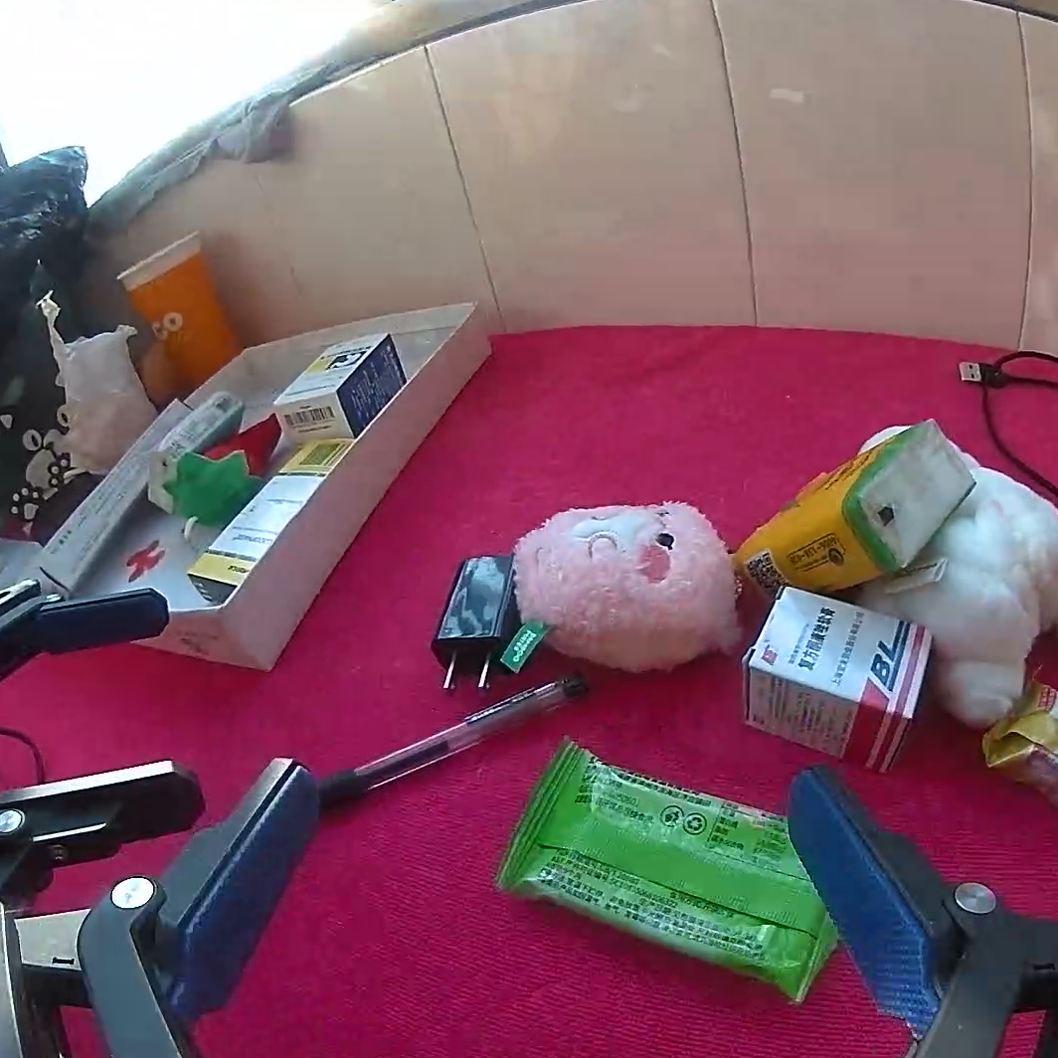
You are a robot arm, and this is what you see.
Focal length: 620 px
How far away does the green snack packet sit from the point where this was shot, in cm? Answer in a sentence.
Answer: The green snack packet appears at a camera distance of 14.5 centimetres.
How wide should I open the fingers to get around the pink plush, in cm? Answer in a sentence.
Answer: The width of the pink plush is 7.0 centimetres.
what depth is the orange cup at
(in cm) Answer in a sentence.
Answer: In this image, the depth of the orange cup is roughly 43.5 centimetres.
